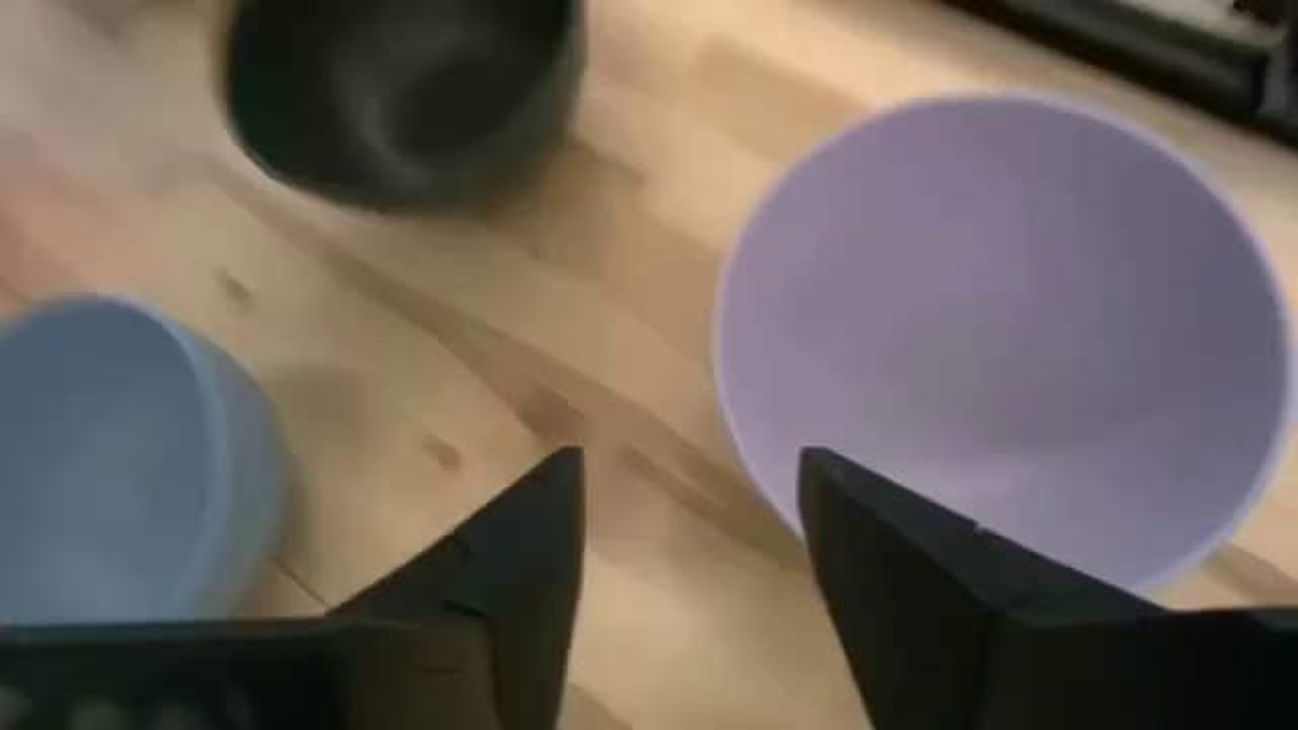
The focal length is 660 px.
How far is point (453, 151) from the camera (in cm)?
29.5
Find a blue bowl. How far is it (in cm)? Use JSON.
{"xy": [142, 445], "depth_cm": 28.0}
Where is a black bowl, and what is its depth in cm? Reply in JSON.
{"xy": [398, 98], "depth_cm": 29.9}
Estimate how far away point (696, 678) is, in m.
0.245
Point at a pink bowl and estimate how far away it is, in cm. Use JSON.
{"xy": [1002, 311], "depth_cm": 23.4}
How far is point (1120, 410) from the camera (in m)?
0.207
